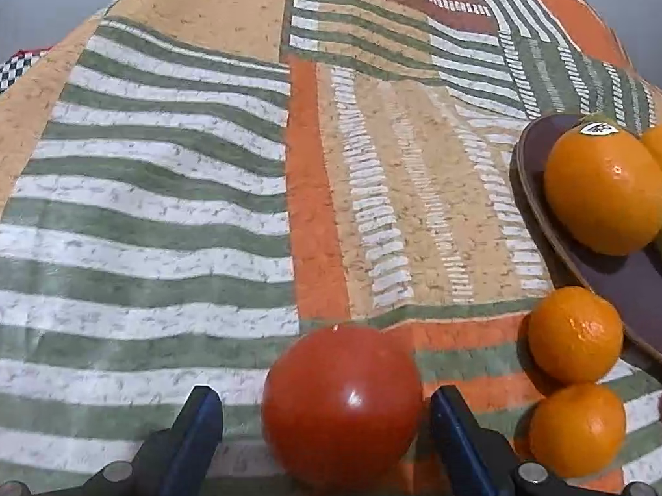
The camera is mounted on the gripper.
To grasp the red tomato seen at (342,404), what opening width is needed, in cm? 4.4
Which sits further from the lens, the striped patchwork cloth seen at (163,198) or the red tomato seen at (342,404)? striped patchwork cloth
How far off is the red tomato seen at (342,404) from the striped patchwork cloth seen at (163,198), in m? 0.113
